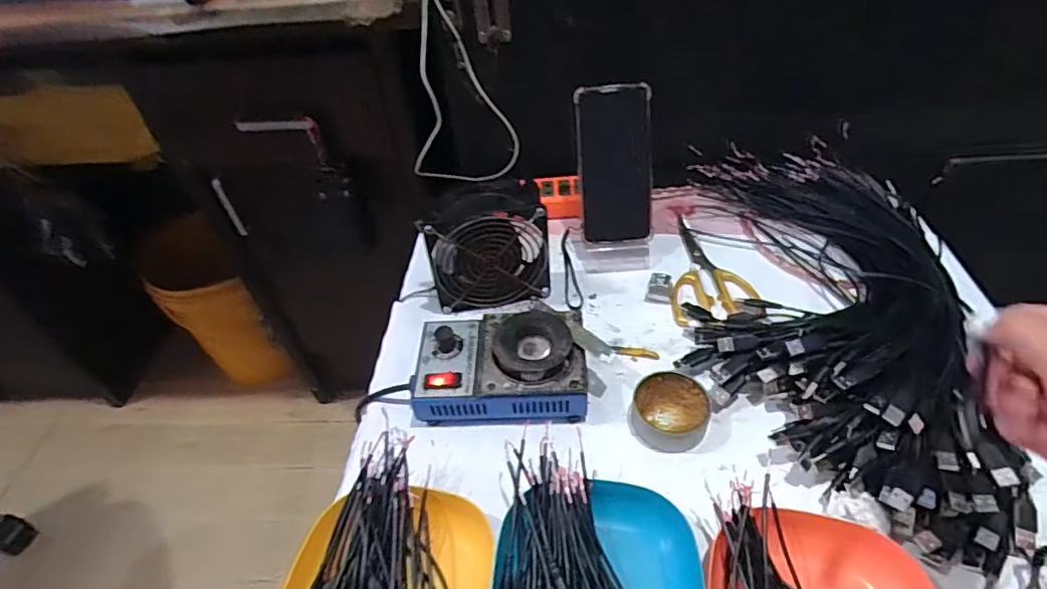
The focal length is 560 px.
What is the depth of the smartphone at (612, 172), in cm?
61.3
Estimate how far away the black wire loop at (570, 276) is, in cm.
63.6
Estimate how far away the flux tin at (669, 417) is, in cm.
48.4
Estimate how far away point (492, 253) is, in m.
0.549
